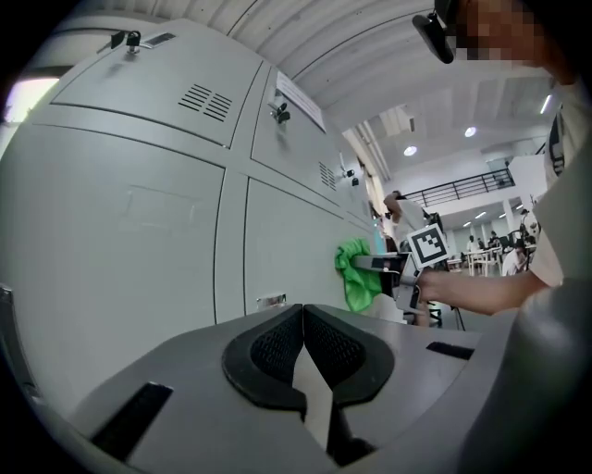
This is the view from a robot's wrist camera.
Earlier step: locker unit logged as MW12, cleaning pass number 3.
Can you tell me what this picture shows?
A wide-angle view past a gripper's closed black jaws shows a bank of grey metal lockers, with a person on the right holding another gripper device that has a green cloth at its tip, inside a large white hall.
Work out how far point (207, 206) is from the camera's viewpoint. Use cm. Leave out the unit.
12.3
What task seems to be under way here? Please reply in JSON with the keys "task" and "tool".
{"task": "apparently wiping the front of the lockers with a cloth", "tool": "hand-held gripper"}
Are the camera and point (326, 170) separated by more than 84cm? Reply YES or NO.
NO
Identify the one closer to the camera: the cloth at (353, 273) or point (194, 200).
point (194, 200)
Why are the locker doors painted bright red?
The locker doors are not red; they are light grey.
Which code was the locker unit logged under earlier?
It was MW12.
